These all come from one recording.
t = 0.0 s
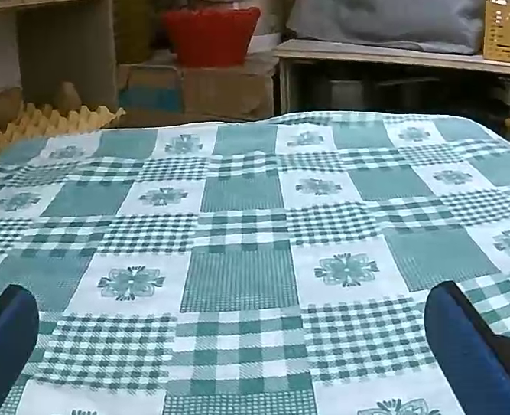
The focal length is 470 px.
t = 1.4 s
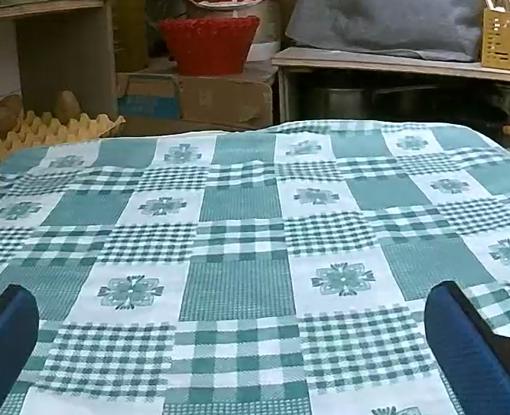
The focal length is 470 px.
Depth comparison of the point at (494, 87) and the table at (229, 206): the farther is the point at (494, 87).
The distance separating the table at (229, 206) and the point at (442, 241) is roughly 21.1cm.
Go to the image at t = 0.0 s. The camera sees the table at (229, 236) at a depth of 40.2cm.
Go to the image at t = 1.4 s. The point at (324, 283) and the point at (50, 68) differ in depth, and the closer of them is the point at (324, 283).
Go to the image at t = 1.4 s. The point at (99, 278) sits 36.0cm from the camera.
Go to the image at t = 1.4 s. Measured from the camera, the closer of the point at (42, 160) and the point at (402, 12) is the point at (42, 160).
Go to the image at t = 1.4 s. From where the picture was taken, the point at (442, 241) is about 40.0cm away.
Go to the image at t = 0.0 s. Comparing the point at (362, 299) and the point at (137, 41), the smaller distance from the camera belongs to the point at (362, 299).
